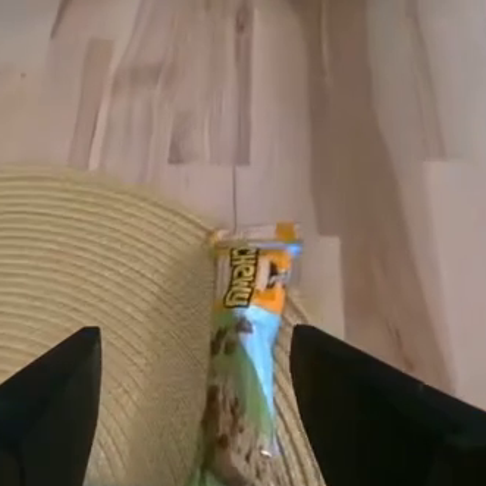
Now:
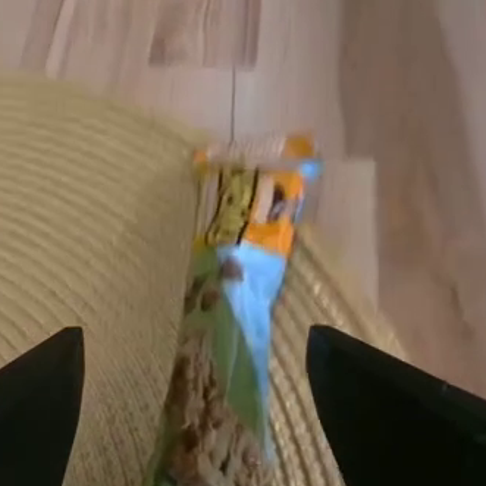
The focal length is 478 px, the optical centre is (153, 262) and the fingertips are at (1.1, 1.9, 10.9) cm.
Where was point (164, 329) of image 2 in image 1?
[195, 366]
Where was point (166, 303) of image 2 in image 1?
[196, 347]
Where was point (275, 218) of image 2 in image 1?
[272, 286]
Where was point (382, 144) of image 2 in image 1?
[345, 225]
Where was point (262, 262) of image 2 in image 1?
[264, 318]
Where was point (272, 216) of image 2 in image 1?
[269, 285]
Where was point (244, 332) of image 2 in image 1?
[255, 368]
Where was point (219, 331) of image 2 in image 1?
[238, 367]
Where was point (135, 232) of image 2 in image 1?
[168, 295]
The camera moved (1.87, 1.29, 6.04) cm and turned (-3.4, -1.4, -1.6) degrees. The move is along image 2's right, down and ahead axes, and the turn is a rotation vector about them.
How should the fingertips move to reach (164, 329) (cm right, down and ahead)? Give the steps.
Match in image 1: (195, 366)
Lens distortion: small
Without the rotation = (195, 366) rotated by (3.4, 1.4, 1.6) degrees = (204, 338)
Disparity in x = 204 - 164 = 40 px
Pixels from centre = 204 - 153 = 51 px
Depth = (focal length * move right - pixels from centre * move ahead) / disparity = (478 * 1.87 - 51 * 6.04) / 40 = (893.86 - 308.04) / 40 = 585.82 / 40 = 14.6 cm
Right of the camera = (x - centre x) * depth / focal length = (164 - 153) * 14.6 / 478 = 0.3 cm
Down from the camera = (y - centre y) * depth / focal length = (329 - 262) * 14.6 / 478 = 2.0 cm
Offset = (right, down, depth) - fingertips = (0.3, 2.0, 14.6) - (1.1, 1.9, 10.9) = (-0.8, 0.1, 3.7) cm
Between the fingers? no
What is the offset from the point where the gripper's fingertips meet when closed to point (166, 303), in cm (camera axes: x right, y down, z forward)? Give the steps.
Match in image 1: (196, 347)
Lens distortion: small
Without the rotation = (196, 347) rotated by (3.4, 1.4, 1.6) degrees = (205, 319)
Disparity in x = 205 - 166 = 39 px
Pixels from centre = 205 - 153 = 52 px
Depth = (focal length * move right - pixels from centre * move ahead) / disparity = (478 * 1.87 - 52 * 6.04) / 39 = (893.86 - 314.08) / 39 = 579.78 / 39 = 14.9 cm
Right of the camera = (x - centre x) * depth / focal length = (166 - 153) * 14.9 / 478 = 0.4 cm
Down from the camera = (y - centre y) * depth / focal length = (303 - 262) * 14.9 / 478 = 1.3 cm
Offset = (right, down, depth) - fingertips = (0.4, 1.3, 14.9) - (1.1, 1.9, 10.9) = (-0.7, -0.6, 4.0) cm
Between the fingers? no
